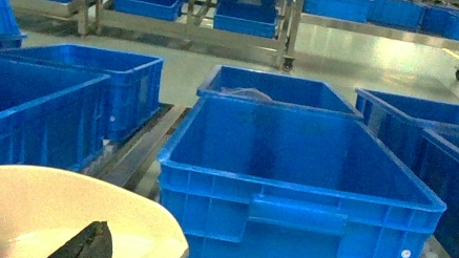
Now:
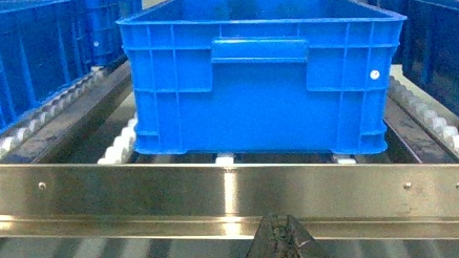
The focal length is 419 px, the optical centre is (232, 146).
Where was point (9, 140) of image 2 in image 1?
hidden
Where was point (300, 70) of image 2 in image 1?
[334, 239]
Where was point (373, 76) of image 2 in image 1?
[404, 255]
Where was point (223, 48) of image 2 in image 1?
[262, 209]
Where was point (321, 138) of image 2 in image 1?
out of view
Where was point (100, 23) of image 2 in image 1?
[120, 100]
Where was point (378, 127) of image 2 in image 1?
out of view
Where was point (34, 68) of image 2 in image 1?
[51, 153]
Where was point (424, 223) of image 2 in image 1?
out of view
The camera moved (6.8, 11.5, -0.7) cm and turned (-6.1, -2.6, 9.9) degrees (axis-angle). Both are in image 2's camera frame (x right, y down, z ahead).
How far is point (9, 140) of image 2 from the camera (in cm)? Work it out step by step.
Match in image 1: hidden, so can't triangulate
Estimated depth ≈ 60.9 cm
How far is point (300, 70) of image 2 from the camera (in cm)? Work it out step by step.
Match in image 1: (334, 239)
Lens distortion: small
With the camera's turn undone = (334, 239) rotated by (6.1, 2.6, -9.9) degrees = (363, 174)
Disparity in y = 174 − 70 = 104 px
Pixels from centre = 174 − 146 = 28 px
Depth = (focal length × move down − pixels from centre × move ahead) / disparity = (419 × 11.5 − 28 × (-0.7)) / 104 = (4818.5 − (-19.6)) / 104 = 4838.1 / 104 = 46.5 cm
